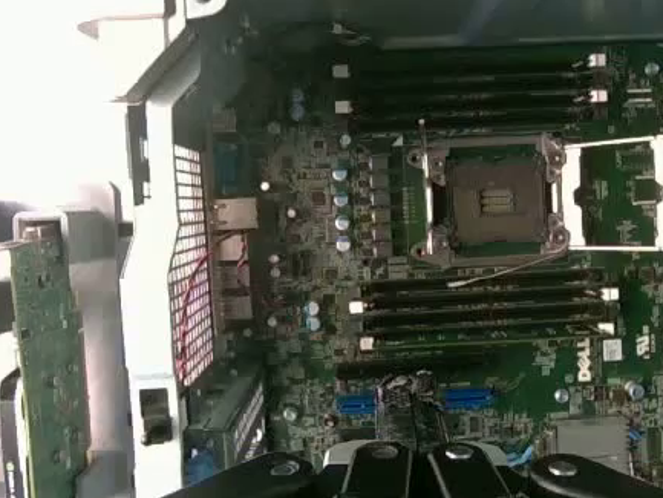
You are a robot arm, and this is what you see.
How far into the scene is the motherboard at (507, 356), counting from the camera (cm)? 36.0 centimetres.
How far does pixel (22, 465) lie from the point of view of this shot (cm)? 31.5 centimetres.
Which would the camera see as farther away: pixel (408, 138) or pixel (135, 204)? Pixel (408, 138).
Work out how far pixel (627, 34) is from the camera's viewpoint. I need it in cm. 33.2 centimetres.
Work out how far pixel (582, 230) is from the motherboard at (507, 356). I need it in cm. 8.8 centimetres.
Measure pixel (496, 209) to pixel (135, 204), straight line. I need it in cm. 21.0 centimetres.
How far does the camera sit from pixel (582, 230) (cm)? 34.1 centimetres.
